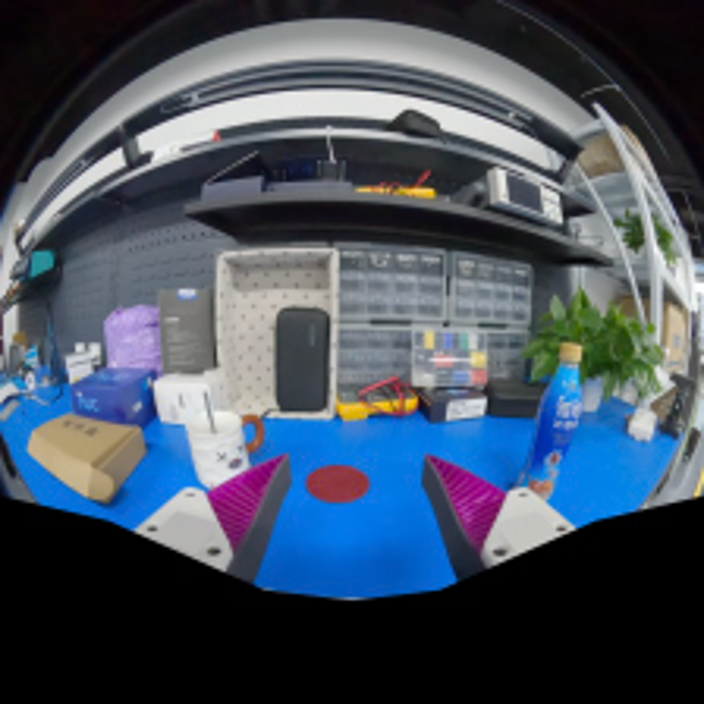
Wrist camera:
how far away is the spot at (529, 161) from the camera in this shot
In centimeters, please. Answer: 70
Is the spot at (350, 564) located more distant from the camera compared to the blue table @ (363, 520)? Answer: no
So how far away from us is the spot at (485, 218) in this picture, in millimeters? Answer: 474
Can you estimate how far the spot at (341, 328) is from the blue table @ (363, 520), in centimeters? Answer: 43
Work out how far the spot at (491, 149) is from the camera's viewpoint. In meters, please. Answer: 0.68
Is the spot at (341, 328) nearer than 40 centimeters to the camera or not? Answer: no
